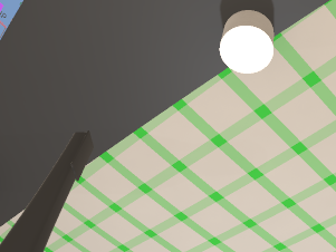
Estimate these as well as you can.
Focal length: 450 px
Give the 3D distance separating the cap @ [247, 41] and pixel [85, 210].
around 23.7 cm
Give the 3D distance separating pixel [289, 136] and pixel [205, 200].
around 9.6 cm
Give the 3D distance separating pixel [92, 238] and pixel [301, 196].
around 21.0 cm
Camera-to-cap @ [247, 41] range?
around 24.9 cm
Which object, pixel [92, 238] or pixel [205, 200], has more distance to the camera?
pixel [92, 238]
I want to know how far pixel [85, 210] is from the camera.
around 40.8 cm
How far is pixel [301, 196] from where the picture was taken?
around 34.6 cm
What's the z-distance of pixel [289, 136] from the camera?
around 31.2 cm
